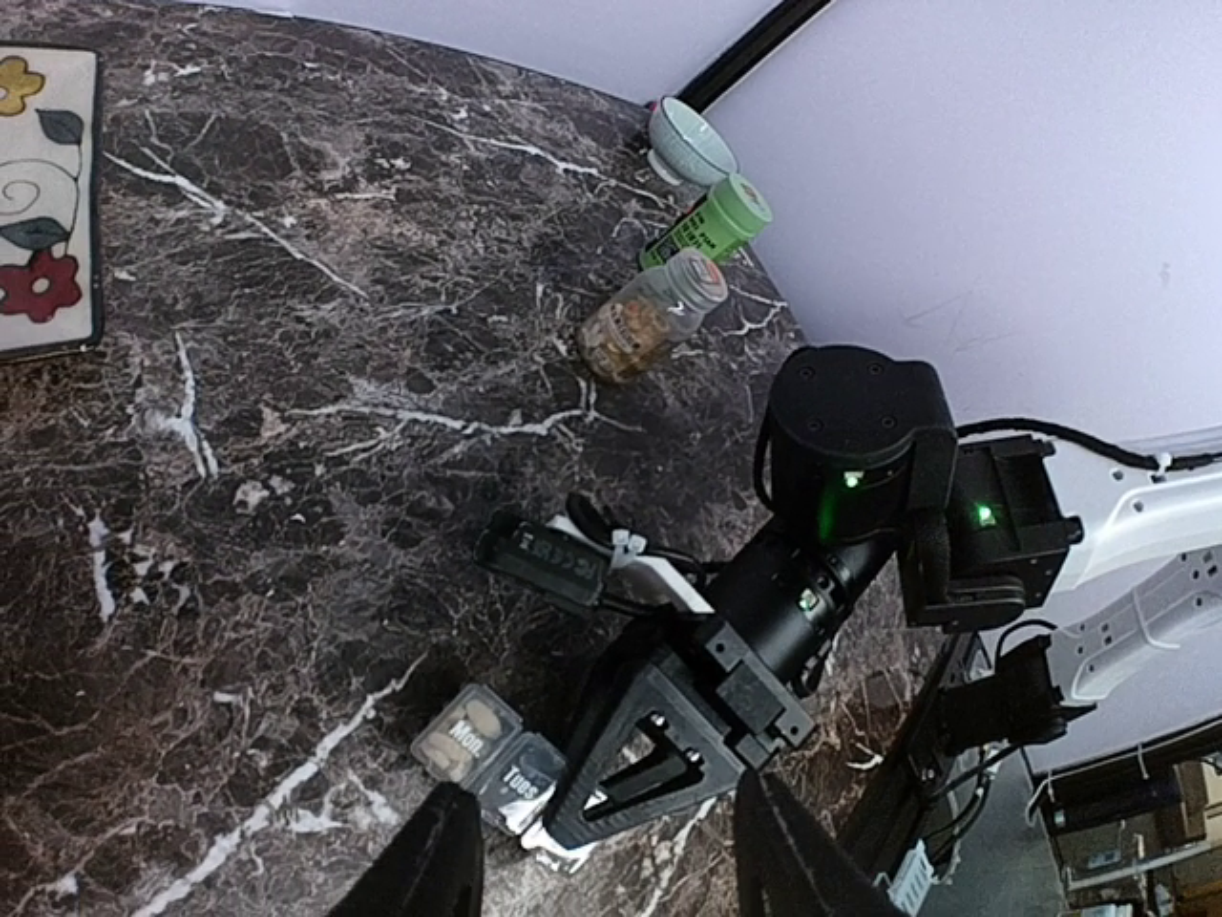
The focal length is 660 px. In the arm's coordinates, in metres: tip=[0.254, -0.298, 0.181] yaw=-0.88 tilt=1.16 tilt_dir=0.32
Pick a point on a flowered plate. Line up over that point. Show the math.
Flowered plate: pixel (69, 314)
Where the gripper would land: (309, 816)
Gap right in the image ≈ -0.149 m
Gap up in the image ≈ 0.154 m
Image right, in the arm's axes = (cos(yaw), sin(yaw)) = (cos(-0.88), sin(-0.88)) = (0.637, -0.771)
Image up, in the arm's axes = (-sin(yaw), cos(yaw)) = (0.771, 0.637)
Move = gap right × image right + gap up × image up = -0.149 × (0.637, -0.771) + 0.154 × (0.771, 0.637) = (0.024, 0.213) m
Goal = tip + move = (0.254, -0.298) + (0.024, 0.213) = (0.278, -0.085) m
Length of the move = √(0.024² + 0.213²) = 0.214 m
Lined up before the move (within 0.02 m)? 0.214 ≥ 0.02, so no
